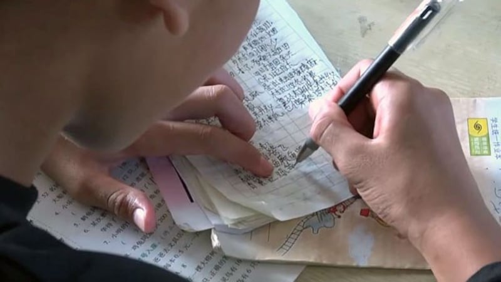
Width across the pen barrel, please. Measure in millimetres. 10 millimeters
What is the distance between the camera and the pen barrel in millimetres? 747 millimeters
